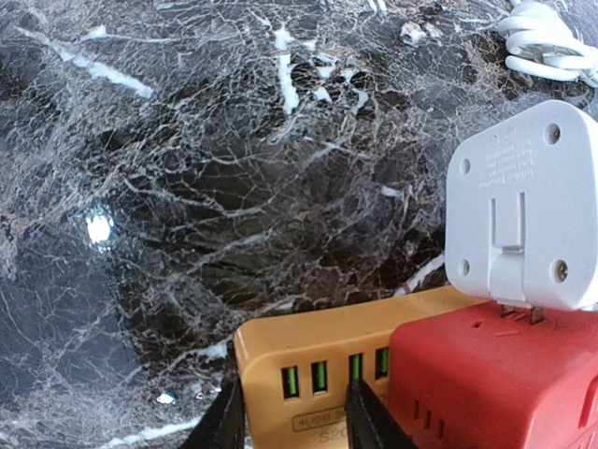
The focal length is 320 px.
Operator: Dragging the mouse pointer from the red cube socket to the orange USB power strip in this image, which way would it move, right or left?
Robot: Left
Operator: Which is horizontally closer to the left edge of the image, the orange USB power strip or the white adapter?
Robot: The orange USB power strip
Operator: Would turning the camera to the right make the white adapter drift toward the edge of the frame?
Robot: No
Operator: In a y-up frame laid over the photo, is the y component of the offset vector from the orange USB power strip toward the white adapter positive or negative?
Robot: Positive
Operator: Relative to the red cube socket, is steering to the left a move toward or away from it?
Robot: Away from
